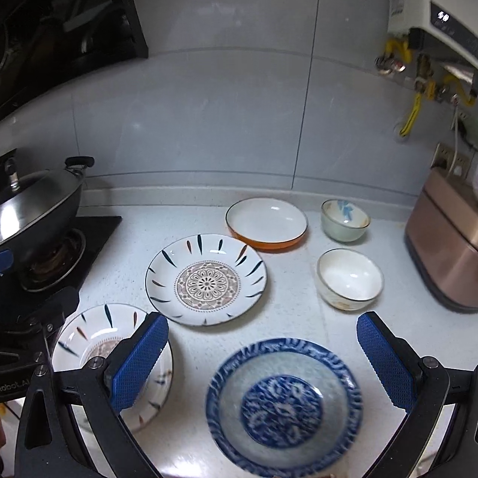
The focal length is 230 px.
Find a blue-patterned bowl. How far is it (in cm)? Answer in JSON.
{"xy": [283, 401], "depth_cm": 23.3}
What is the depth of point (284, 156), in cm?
53.2
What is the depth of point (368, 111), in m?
0.446
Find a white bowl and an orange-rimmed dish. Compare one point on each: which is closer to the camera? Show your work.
White bowl: pixel (350, 279), depth ≈ 39.1 cm
Orange-rimmed dish: pixel (267, 222), depth ≈ 50.9 cm
Depths: 39.1 < 50.9
Answer: white bowl
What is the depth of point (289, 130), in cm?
49.1
